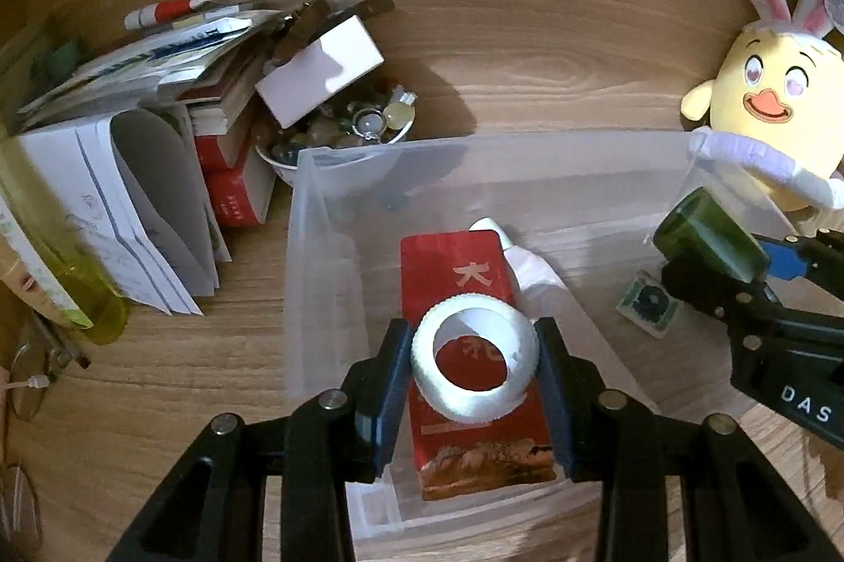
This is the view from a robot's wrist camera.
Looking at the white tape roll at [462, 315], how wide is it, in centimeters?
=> The physical width of the white tape roll at [462, 315] comes out to 3.7 cm.
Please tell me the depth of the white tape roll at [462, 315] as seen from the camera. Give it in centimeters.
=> From the lens, the white tape roll at [462, 315] is about 11.6 cm away.
